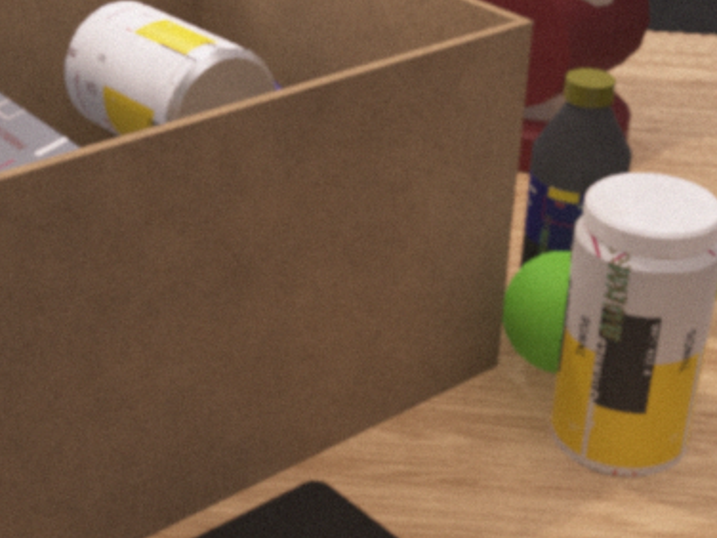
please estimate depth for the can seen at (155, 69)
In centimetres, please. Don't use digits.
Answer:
seventy-six centimetres
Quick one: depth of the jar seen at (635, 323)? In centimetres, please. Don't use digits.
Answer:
seventy-three centimetres
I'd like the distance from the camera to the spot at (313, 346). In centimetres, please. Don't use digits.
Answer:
seventy-five centimetres
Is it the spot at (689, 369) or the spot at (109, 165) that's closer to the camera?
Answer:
the spot at (109, 165)
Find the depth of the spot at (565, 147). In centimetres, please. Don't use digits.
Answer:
eighty-seven centimetres
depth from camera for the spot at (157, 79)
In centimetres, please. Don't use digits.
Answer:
seventy-six centimetres
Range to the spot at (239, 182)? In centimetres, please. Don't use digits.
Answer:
sixty-seven centimetres
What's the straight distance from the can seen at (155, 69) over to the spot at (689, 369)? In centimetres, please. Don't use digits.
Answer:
thirty-two centimetres
